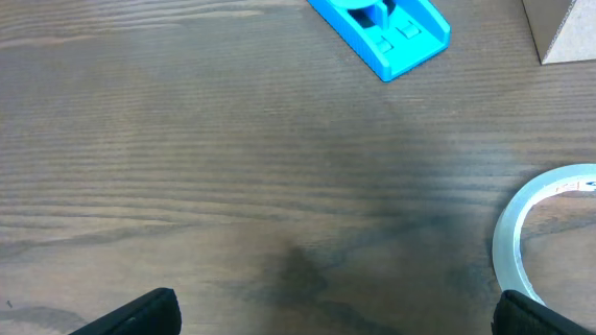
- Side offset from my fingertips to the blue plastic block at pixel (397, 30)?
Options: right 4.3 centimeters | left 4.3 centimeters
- right 4.3 centimeters
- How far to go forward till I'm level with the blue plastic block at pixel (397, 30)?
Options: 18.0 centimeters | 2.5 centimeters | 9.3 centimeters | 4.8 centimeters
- 18.0 centimeters
